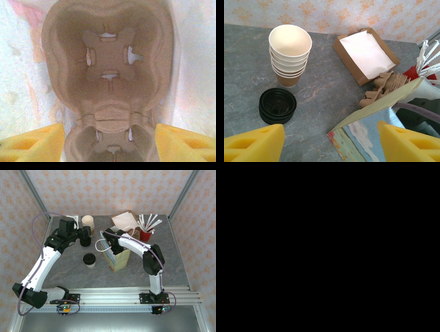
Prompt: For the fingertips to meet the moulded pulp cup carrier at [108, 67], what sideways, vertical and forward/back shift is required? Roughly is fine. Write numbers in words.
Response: Two millimetres left, seventeen millimetres up and eighty millimetres forward.

